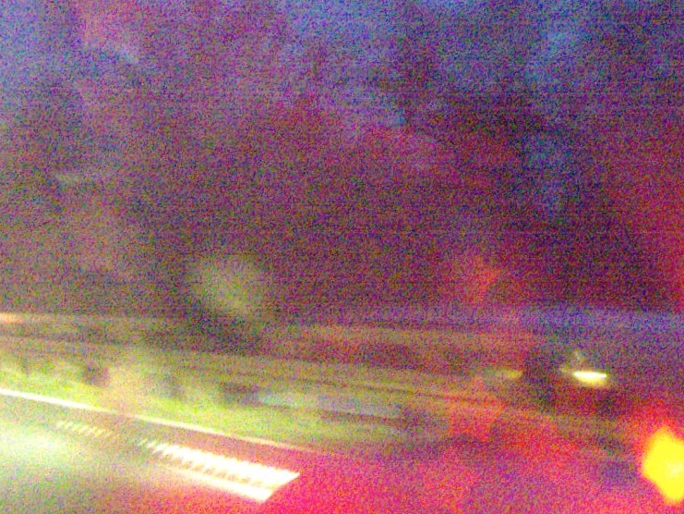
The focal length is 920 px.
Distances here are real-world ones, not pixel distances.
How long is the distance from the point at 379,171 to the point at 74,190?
89.6 feet

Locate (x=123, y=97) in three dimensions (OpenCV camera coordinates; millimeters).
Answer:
(-13362, -9772, 62600)

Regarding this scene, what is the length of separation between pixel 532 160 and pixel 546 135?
7.93ft

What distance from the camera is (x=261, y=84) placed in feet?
237

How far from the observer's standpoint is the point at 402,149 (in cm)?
5273

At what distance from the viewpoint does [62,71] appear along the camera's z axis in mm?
63703

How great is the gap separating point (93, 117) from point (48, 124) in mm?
8937

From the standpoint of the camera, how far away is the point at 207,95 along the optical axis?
70506mm

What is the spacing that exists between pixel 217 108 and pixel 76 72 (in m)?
8.79

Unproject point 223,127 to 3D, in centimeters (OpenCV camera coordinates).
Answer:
(-734, -825, 6315)

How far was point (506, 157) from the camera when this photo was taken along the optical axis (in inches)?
2293

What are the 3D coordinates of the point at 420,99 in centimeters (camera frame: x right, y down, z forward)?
(461, -886, 5352)

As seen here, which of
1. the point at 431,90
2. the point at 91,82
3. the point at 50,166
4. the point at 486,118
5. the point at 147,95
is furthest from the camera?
the point at 91,82

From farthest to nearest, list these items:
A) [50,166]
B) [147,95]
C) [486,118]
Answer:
[50,166] > [147,95] > [486,118]

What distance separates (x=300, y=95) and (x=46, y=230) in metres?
24.7

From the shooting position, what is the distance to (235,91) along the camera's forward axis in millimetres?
65563

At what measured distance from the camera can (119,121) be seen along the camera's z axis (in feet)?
235

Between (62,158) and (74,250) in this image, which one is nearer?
(62,158)

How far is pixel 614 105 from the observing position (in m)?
45.5

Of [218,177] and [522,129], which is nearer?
[522,129]

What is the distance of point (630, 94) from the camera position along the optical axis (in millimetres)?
45538

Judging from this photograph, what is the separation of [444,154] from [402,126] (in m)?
4.26
